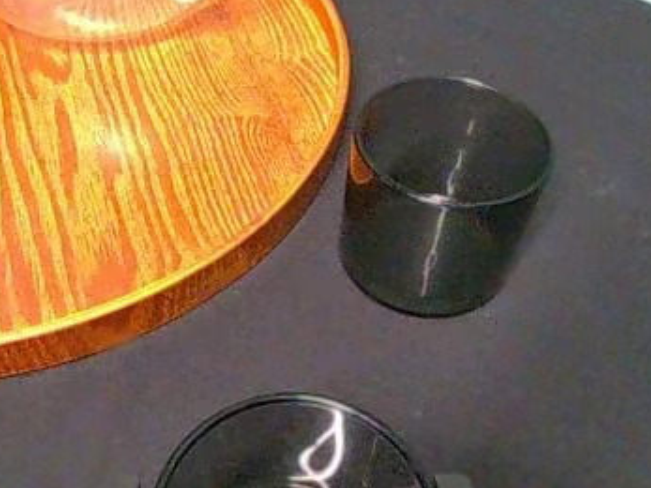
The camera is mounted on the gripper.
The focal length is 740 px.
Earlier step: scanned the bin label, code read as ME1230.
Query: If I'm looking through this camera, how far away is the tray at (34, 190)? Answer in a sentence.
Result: From where the picture was taken, the tray at (34, 190) is about 29.6 cm away.
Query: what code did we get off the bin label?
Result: The bin label code was ME1230.
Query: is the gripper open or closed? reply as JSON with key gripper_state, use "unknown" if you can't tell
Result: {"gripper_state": "unknown"}
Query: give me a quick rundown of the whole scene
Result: A round orange wood-grain piece with a raised rim sits at the upper left on a dark grey surface. To its right is a dark, glossy, open-topped cup. Part of another shiny black round object shows at the bottom edge.
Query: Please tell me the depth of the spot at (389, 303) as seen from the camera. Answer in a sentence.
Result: Measured from the camera, the spot at (389, 303) is 26.8 cm away.
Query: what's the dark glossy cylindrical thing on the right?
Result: It looks like an empty dark cup or tumbler with an open top.
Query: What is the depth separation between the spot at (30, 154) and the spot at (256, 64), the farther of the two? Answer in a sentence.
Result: Compared with the spot at (30, 154), the spot at (256, 64) is farther from the lens by 4.7 cm.
